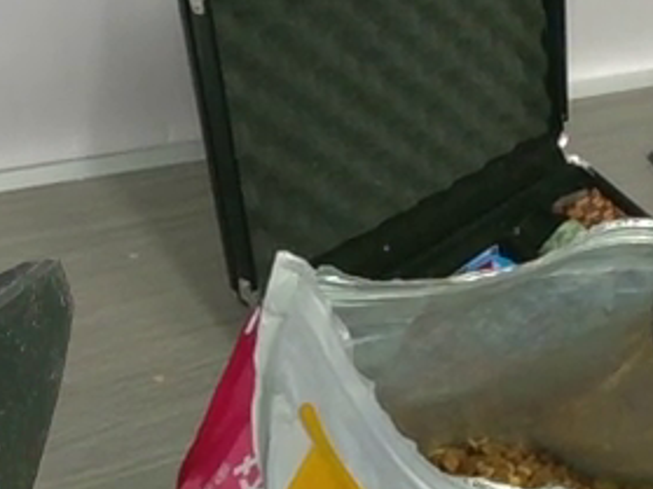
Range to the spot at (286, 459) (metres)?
0.300 m
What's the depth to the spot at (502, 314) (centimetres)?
32.2 cm
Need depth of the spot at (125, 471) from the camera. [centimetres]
55.3 cm
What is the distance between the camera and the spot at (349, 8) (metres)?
0.575 m
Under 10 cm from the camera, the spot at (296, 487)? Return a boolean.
False
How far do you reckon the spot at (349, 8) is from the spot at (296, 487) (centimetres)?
34.6 cm
